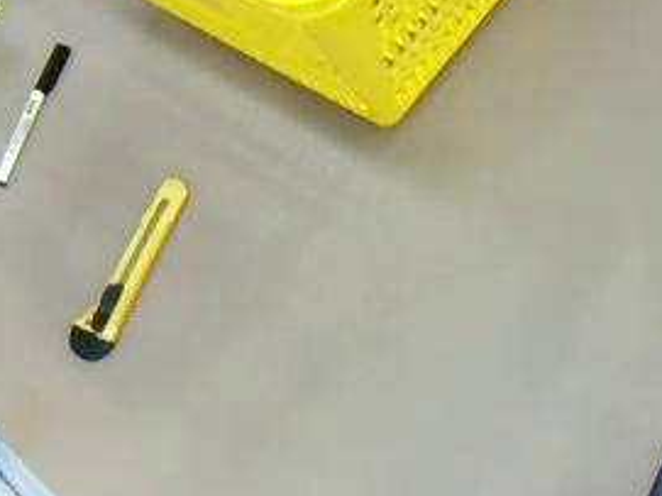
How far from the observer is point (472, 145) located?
59.6 centimetres

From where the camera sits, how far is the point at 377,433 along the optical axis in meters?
0.54

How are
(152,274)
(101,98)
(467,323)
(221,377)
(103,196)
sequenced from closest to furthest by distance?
(467,323) < (221,377) < (152,274) < (103,196) < (101,98)

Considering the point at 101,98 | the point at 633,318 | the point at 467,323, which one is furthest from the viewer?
the point at 101,98

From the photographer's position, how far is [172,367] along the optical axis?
600 millimetres

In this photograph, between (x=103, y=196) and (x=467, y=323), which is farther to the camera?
(x=103, y=196)

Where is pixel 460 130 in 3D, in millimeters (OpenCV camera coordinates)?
(88, -81, 603)

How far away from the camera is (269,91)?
66.8 centimetres

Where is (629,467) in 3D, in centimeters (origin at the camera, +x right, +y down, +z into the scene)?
(16.8, 12.7, 47.9)

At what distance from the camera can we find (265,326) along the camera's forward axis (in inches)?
23.22

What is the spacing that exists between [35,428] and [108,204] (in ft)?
0.58

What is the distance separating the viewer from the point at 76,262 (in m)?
0.66

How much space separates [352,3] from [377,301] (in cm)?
20.2

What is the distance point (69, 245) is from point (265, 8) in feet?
0.89

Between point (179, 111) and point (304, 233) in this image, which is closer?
point (304, 233)

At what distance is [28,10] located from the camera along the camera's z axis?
2.658 feet

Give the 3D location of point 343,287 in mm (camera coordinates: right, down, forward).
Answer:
(8, 26, 583)

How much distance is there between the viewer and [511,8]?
632 millimetres

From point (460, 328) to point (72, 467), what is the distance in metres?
0.29

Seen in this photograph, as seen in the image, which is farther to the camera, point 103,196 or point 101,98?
point 101,98

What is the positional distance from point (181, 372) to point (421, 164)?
0.704ft

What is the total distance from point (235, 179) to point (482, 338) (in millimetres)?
221

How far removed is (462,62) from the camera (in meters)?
0.62
